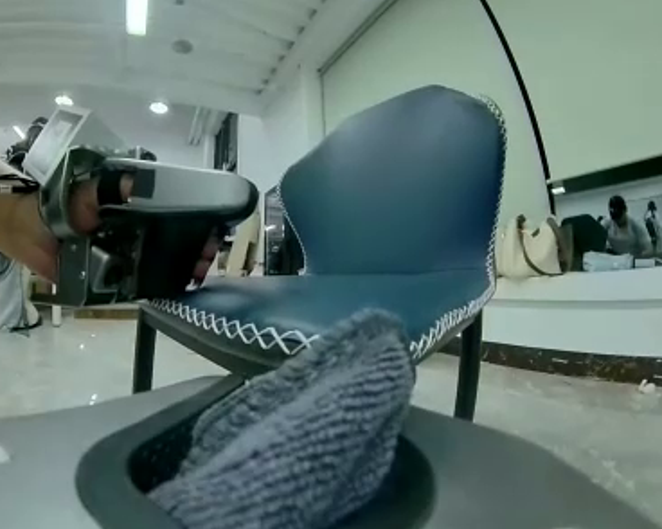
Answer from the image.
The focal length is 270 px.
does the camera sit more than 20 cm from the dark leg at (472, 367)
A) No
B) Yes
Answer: B
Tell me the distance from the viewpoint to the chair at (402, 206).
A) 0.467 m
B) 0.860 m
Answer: A
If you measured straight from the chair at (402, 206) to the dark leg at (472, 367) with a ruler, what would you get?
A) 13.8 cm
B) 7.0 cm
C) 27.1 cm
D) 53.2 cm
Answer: C
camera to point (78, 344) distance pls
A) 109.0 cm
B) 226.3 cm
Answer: A
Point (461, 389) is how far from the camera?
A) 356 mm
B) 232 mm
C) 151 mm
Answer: A
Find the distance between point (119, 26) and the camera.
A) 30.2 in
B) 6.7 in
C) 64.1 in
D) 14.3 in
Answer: C
